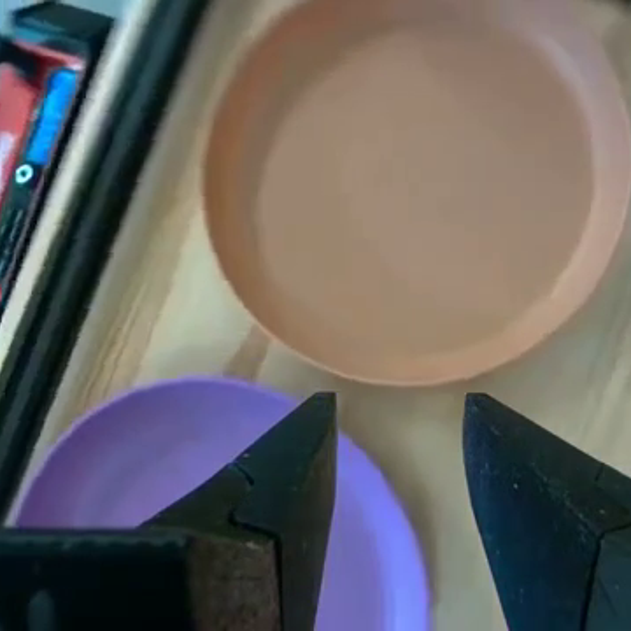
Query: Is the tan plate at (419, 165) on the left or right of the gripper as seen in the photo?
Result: right
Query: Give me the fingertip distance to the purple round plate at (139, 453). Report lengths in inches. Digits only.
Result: 7.7
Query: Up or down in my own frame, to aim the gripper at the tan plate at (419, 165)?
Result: up
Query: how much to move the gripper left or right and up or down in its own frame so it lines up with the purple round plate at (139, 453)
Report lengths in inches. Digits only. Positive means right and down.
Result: -4.4, 3.7
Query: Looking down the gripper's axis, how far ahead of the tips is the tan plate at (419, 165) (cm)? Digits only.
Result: 17.6
